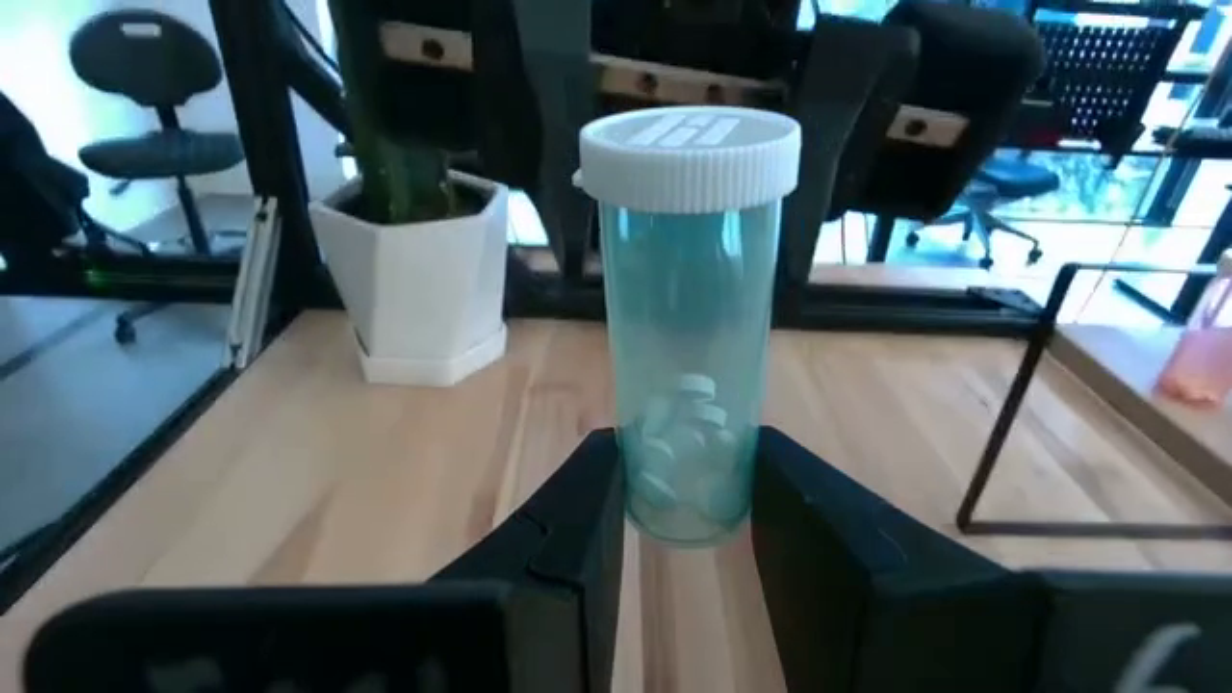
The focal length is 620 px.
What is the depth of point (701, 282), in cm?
8.0
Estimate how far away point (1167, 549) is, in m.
0.388
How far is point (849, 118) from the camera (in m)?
0.165
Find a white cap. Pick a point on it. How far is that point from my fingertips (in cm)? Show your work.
Where the fingertips would meet: pixel (687, 452), depth ~ 10.9 cm
White cap: pixel (690, 170), depth ~ 7.2 cm
Forward = object depth - fingertip depth = 7.2 - 10.9 = -3.7 cm
Right of the fingertips ~ -0.3 cm
Down from the fingertips ~ -3.9 cm
Total distance = sqrt(forward**2 + right**2 + down**2) = sqrt((-3.7)**2 + (-0.3)**2 + (-3.9)**2) = 5.4 cm
